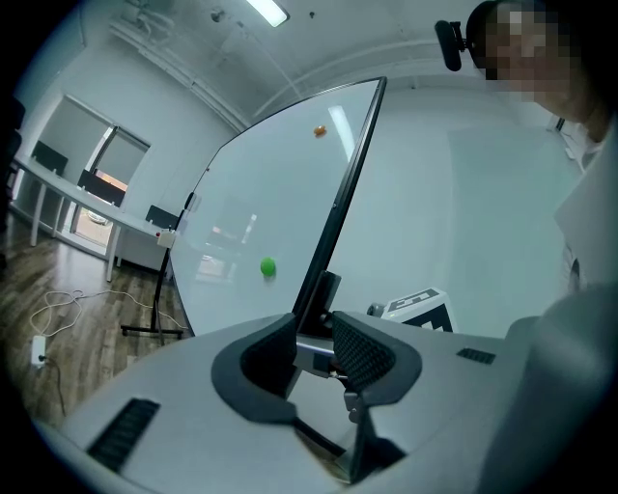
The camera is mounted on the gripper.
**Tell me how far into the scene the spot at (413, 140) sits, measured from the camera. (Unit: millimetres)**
741 mm

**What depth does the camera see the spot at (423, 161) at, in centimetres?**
68.3 cm

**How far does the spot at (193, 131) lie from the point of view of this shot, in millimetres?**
1596 mm

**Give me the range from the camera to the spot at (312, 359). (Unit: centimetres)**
11.2 cm

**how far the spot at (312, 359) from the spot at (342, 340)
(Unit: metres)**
0.044 m

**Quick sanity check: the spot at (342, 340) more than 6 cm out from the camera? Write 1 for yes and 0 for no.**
1

